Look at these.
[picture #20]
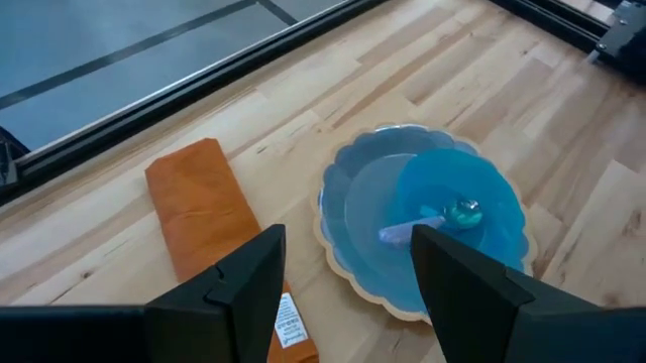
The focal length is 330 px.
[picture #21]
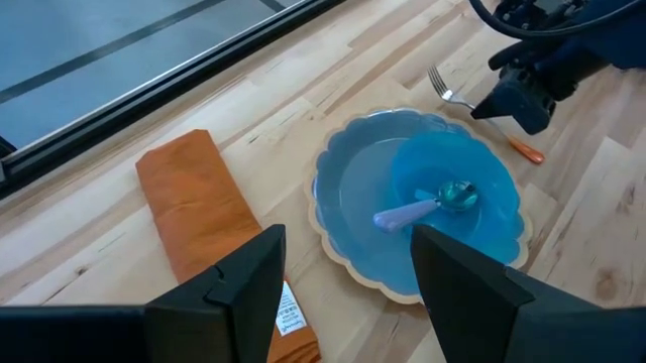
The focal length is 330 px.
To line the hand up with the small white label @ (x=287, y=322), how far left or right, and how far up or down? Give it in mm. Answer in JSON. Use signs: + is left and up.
{"left_mm": 39, "up_mm": -128}
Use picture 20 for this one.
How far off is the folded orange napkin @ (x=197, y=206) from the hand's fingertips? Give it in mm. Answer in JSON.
{"value_mm": 228}
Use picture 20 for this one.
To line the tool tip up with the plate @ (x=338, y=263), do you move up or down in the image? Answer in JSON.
{"value": "down"}
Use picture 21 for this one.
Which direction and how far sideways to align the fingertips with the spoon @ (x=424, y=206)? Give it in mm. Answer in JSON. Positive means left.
{"left_mm": -87}
